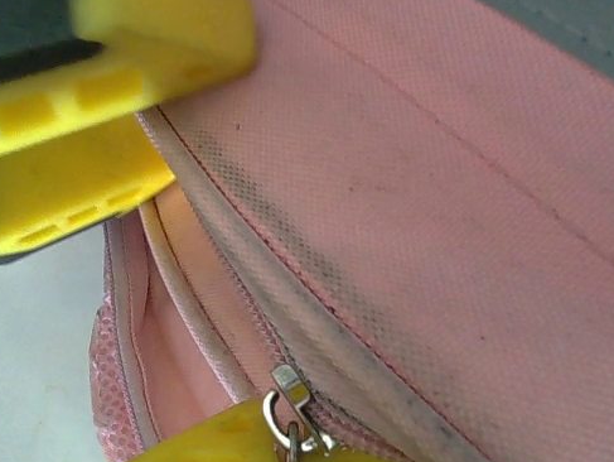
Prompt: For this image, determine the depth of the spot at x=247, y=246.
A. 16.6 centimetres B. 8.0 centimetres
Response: B

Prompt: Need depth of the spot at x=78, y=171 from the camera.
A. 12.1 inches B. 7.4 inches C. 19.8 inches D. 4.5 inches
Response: D

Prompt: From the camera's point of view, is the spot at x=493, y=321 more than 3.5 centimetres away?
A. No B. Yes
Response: B

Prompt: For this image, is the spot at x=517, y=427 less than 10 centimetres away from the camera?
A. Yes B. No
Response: A

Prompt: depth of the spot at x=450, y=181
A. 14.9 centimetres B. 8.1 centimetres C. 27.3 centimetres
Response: B

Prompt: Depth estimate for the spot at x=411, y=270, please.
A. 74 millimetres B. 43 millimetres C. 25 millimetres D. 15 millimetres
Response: A

